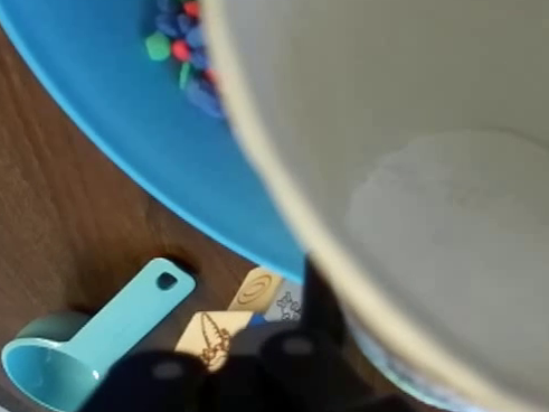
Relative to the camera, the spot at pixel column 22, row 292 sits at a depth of 452 mm.
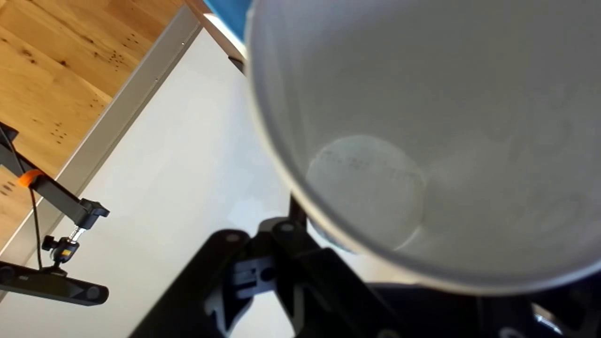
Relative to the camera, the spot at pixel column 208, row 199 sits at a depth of 1697 mm.
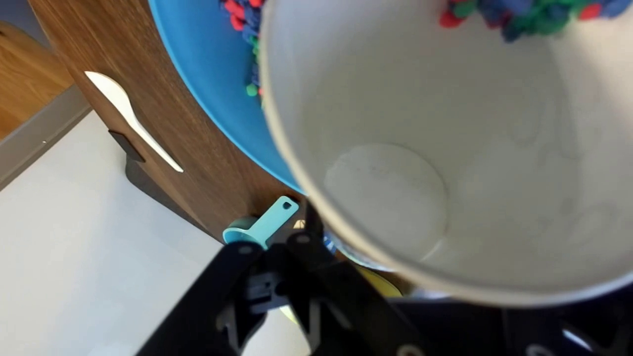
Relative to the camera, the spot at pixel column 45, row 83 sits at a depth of 1743 mm.
